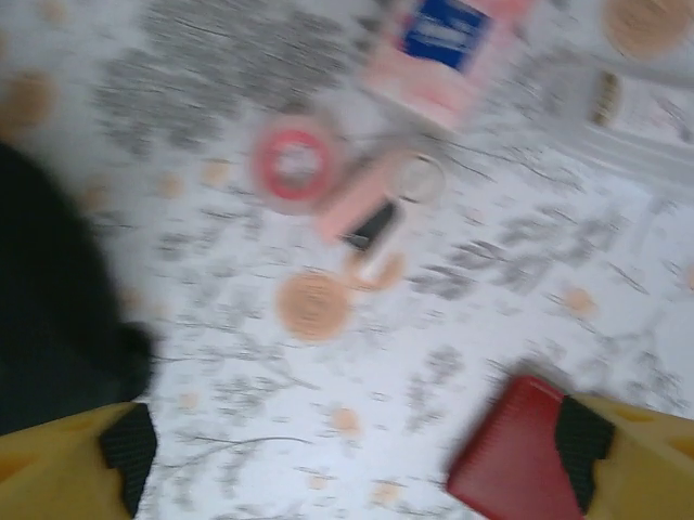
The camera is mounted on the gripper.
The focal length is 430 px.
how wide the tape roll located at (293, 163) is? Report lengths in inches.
2 inches

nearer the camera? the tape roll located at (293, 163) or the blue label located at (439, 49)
The blue label

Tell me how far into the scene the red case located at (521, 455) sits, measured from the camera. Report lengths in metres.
0.21 metres

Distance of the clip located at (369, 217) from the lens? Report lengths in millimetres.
199 millimetres

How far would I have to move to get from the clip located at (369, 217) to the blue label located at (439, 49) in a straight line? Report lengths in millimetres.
79 millimetres

